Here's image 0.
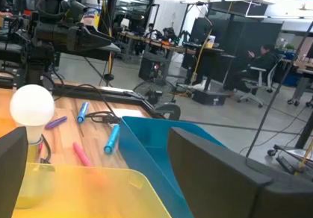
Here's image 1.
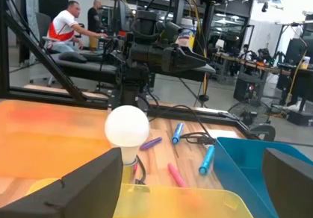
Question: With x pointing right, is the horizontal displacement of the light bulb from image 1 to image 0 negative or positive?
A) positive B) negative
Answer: B

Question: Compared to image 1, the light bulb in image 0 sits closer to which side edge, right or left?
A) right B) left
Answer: B

